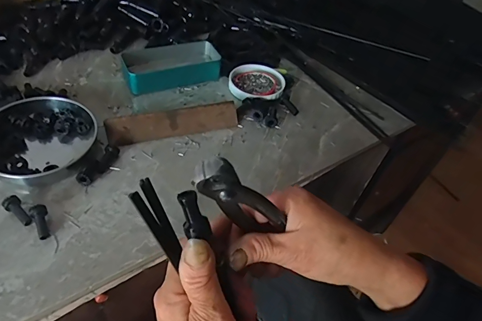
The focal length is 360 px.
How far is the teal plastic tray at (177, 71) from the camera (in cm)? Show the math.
Opposite edges: (124, 75), (221, 57)
Actual span ≈ 15.9 cm
Span in pixels = sqrt((221 - 124)^2 + (75 - 57)^2) = 99 px
Distance = focal length * actual span / span in pixels = 360 * 15.9 / 99 = 57.8 cm
